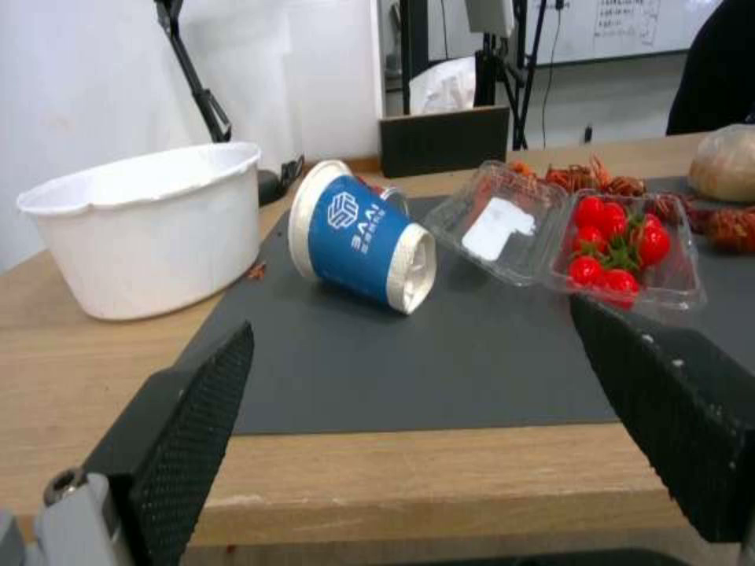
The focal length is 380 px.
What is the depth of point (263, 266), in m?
0.43
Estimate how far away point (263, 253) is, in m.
0.47
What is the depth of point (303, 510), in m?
0.20
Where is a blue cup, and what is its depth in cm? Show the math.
Position in the image: (357, 237)
Endpoints: (292, 208), (437, 261)
Span in the image = sqrt((437 - 292)^2 + (261 - 208)^2) = 154 px
True span ≈ 13.3 cm
Depth = focal length * true span / span in the image = 380 * 13.3 / 154 = 32.8 cm
